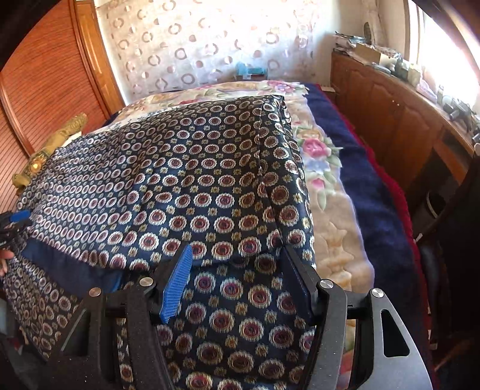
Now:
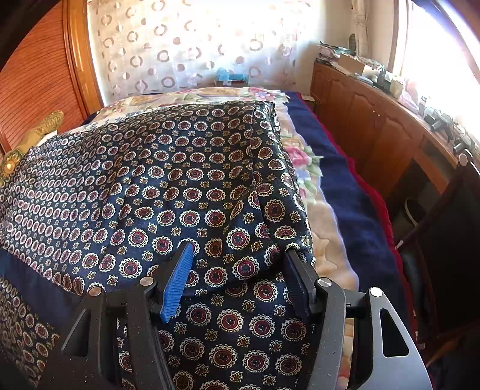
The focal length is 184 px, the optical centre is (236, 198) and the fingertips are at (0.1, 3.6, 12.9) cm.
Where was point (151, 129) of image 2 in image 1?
[170, 126]
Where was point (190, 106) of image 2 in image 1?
[205, 103]
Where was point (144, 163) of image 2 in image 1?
[164, 156]
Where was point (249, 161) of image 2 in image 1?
[257, 149]
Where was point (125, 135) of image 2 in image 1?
[147, 132]
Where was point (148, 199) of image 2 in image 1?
[168, 186]
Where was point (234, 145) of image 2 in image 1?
[244, 135]
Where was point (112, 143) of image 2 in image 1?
[136, 140]
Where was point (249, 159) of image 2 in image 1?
[256, 147]
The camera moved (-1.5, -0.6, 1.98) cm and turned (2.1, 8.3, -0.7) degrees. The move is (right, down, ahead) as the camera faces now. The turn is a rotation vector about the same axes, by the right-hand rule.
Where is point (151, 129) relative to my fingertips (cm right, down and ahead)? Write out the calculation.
Same point in image 1: (170, 126)
Lens distortion: too large to triangulate
Depth by eye ≈ 18.6 cm
Right of the camera ≈ -9.8 cm
Down from the camera ≈ -8.0 cm
Offset = (right, down, depth) - fingertips = (-9.8, -8.0, 18.6) - (0.1, 3.6, 12.9) = (-9.9, -11.6, 5.7) cm
Between the fingers? no
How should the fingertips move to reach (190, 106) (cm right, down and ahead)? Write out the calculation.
Same point in image 1: (205, 103)
Lens distortion: too large to triangulate
Depth by eye ≈ 20.6 cm
Right of the camera ≈ -5.8 cm
Down from the camera ≈ -11.6 cm
Offset = (right, down, depth) - fingertips = (-5.8, -11.6, 20.6) - (0.1, 3.6, 12.9) = (-5.9, -15.2, 7.7) cm
Between the fingers? no
